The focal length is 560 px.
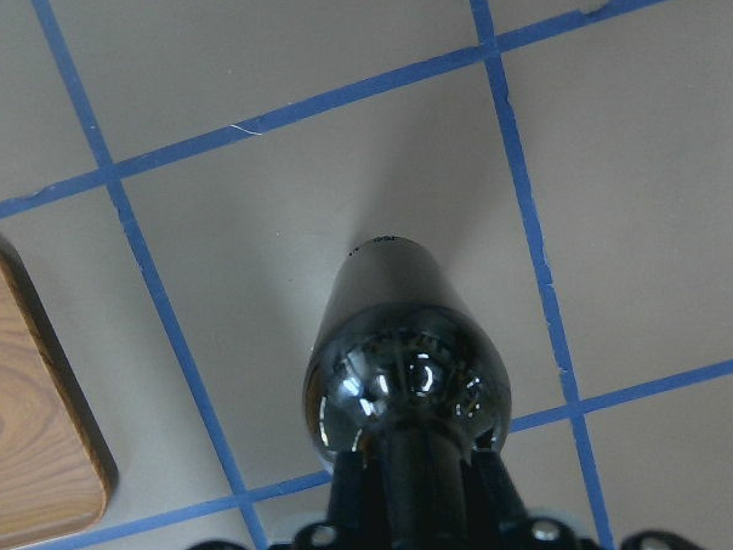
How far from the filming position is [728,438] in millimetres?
384

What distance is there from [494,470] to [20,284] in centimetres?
34.9

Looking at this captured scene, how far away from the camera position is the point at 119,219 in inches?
14.16

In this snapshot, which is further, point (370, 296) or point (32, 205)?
point (32, 205)

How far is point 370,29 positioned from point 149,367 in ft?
0.850

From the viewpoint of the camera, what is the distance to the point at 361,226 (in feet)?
1.171

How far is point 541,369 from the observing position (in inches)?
14.79

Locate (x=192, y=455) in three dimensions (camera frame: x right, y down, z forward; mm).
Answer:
(-123, 127, 399)

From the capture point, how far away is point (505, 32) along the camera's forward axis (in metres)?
0.327

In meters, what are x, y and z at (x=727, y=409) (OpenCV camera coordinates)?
(0.246, 0.092, 0.379)

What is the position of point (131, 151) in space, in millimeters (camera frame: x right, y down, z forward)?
(-144, -76, 350)

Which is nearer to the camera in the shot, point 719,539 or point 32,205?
point 32,205

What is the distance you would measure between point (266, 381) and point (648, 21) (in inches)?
12.74

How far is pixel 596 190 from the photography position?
1.137ft

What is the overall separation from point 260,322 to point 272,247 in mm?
52

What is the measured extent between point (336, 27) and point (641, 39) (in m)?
0.177

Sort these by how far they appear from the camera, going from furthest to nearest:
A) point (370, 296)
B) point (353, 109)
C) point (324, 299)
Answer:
point (324, 299), point (353, 109), point (370, 296)

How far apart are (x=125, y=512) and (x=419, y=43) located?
38.0 centimetres

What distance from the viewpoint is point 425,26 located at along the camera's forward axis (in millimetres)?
327

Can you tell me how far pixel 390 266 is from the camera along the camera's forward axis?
0.267 metres

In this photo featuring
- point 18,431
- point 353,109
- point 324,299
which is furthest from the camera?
point 18,431

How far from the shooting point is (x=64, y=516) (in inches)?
16.20

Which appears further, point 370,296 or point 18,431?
point 18,431
